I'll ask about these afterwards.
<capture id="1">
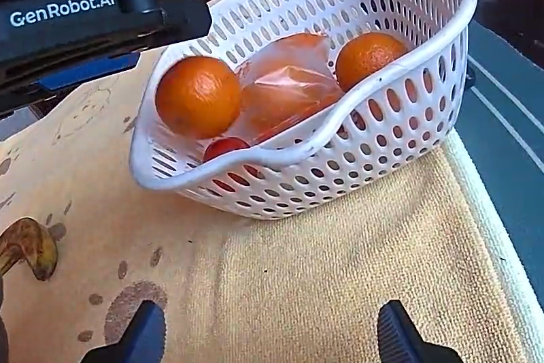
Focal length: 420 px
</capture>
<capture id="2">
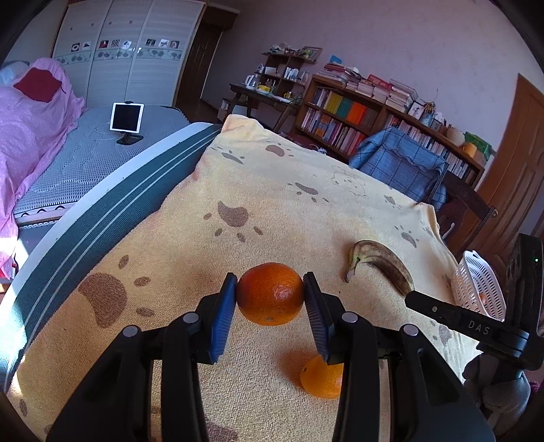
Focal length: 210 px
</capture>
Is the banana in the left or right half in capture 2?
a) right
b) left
a
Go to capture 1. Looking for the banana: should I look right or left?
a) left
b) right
a
